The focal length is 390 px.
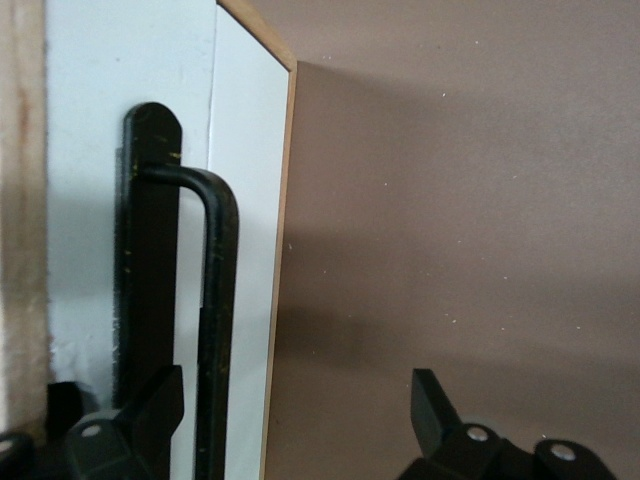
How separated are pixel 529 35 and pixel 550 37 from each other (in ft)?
0.04

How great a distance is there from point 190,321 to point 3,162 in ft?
0.32

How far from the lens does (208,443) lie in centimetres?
13.6

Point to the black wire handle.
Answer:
[215, 299]

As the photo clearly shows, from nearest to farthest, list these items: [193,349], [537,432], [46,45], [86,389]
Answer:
[46,45], [86,389], [193,349], [537,432]

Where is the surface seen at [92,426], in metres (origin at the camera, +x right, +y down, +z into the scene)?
(-0.063, 0.050, 0.106)

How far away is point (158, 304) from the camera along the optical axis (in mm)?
145

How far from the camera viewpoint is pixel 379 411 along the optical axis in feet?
0.96

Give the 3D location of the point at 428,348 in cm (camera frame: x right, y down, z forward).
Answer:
(7.6, 7.5, 28.0)

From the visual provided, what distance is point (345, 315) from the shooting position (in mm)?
292

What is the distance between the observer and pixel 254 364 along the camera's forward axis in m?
0.27

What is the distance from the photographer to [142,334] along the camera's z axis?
137 mm

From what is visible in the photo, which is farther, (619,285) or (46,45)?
(619,285)

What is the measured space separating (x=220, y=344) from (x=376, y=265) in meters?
0.17

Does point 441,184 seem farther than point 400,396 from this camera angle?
No

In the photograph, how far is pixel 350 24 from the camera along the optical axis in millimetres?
268

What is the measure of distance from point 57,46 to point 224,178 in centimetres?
10.1

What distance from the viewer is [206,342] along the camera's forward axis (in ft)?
0.43
